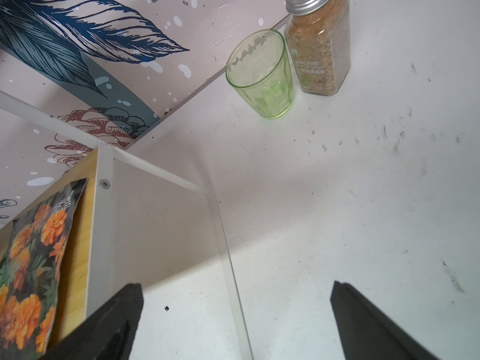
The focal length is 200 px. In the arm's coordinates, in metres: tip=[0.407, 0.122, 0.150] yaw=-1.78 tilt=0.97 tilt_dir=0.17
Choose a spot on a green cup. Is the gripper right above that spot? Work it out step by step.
Green cup: pixel (251, 55)
Spot straight below the gripper: (300, 283)
Error right in the image ≈ -0.018 m
Error up in the image ≈ 0.245 m
Image right, in the arm's axes = (cos(yaw), sin(yaw)) = (cos(-1.78), sin(-1.78)) = (-0.208, -0.978)
Image up, in the arm's axes = (-sin(yaw), cos(yaw)) = (0.978, -0.208)
Move = error right × image right + error up × image up = -0.018 × (-0.208, -0.978) + 0.245 × (0.978, -0.208) = (0.243, -0.033) m
Goal = tip + move = (0.407, 0.122) + (0.243, -0.033) = (0.650, 0.089) m
Length of the move = √(0.243² + (-0.033)²) = 0.245 m
Lined up (within 0.02 m)? 0.245 ≥ 0.02, so no
